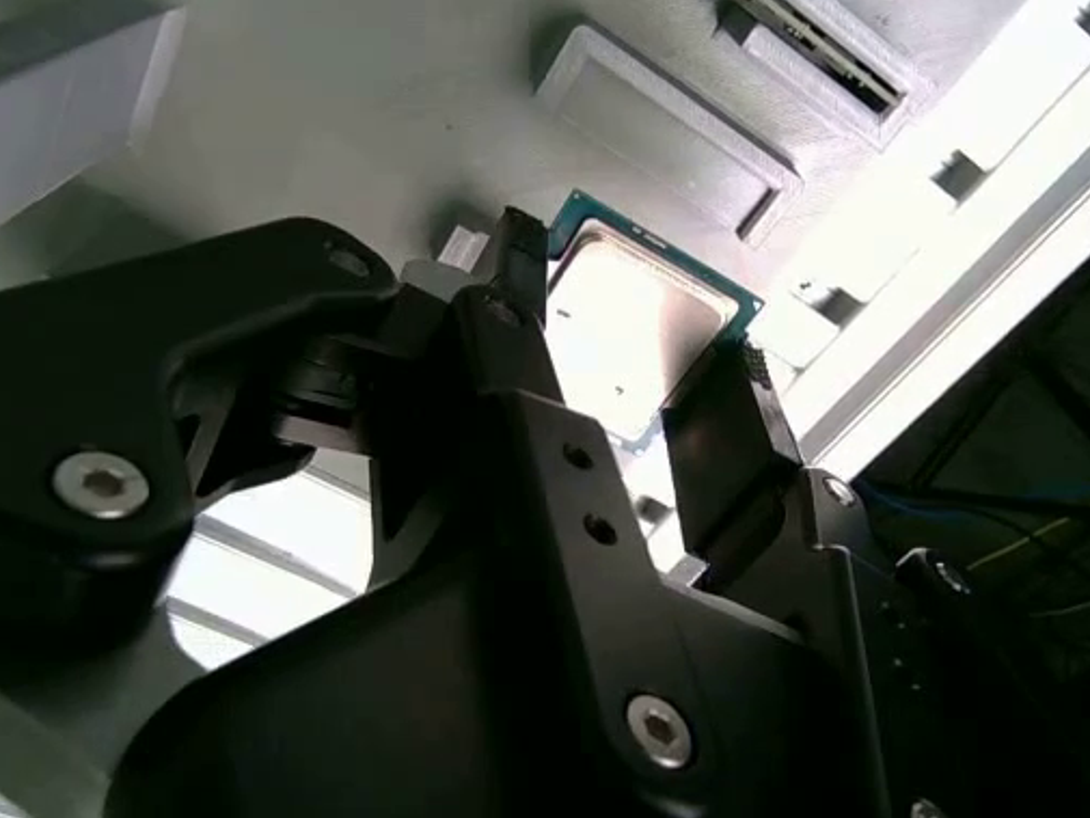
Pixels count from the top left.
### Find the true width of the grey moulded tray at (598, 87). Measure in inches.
About 0.7 inches.

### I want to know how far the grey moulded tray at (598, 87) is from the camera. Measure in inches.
About 6.7 inches.

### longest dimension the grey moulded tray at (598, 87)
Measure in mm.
About 57 millimeters.

